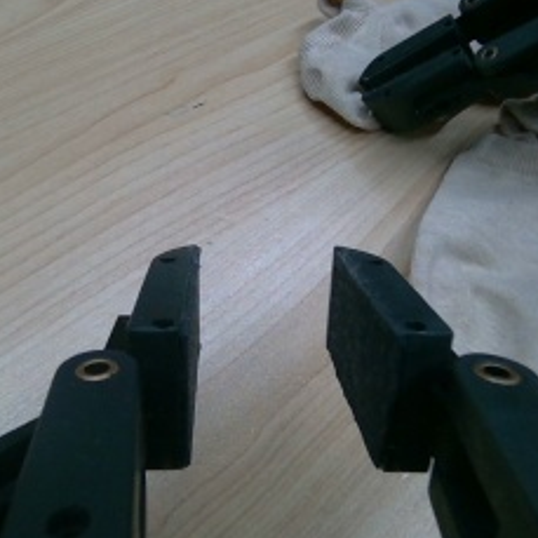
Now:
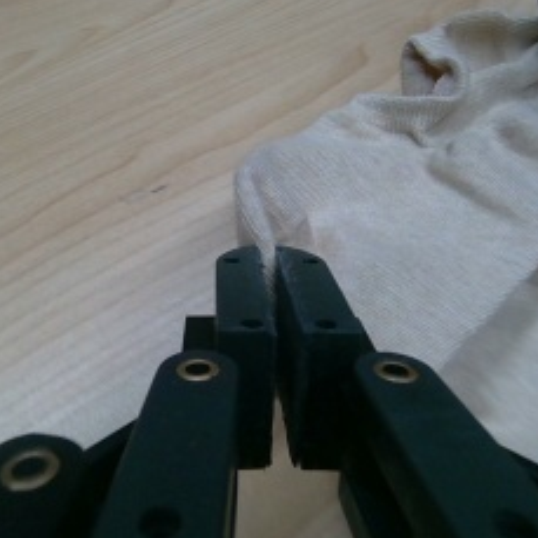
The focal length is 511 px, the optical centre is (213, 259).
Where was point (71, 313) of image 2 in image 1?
[136, 200]
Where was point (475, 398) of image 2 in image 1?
[478, 254]
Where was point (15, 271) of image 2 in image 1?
[81, 168]
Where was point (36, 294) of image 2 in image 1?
[103, 186]
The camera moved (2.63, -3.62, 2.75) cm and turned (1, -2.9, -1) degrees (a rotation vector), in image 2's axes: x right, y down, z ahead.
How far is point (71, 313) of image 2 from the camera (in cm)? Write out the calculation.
Same point in image 1: (136, 200)
Lens distortion: small
Without the rotation = (136, 200) rotated by (-1, 2.9, 1) degrees = (163, 208)
Disparity in y = 208 − 313 = -105 px
Pixels from centre = 208 − 259 = -51 px
Depth = (focal length × move down − pixels from centre × move ahead) / disparity = (511 × (-3.62) − (-51) × 2.75) / (-105) = (-1849.82 − (-140.25)) / (-105) = -1709.57 / (-105) = 16.3 cm
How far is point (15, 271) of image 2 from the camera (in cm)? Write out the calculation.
Same point in image 1: (81, 168)
Lens distortion: small
Without the rotation = (81, 168) rotated by (-1, 2.9, 1) degrees = (110, 176)
Disparity in x = 110 − 15 = 95 px
Pixels from centre = 110 − 213 = -103 px
Depth = (focal length × move right − pixels from centre × move ahead) / disparity = (511 × 2.63 − (-103) × 2.75) / 95 = (1343.93 − (-283.25)) / 95 = 1627.18 / 95 = 17.1 cm
